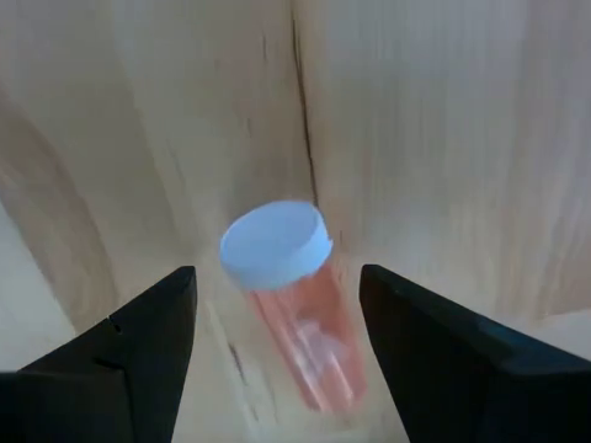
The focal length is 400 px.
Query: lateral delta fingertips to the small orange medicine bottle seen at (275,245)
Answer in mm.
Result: left: 5mm
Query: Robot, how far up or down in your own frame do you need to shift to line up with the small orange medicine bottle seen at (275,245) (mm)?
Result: up: 19mm
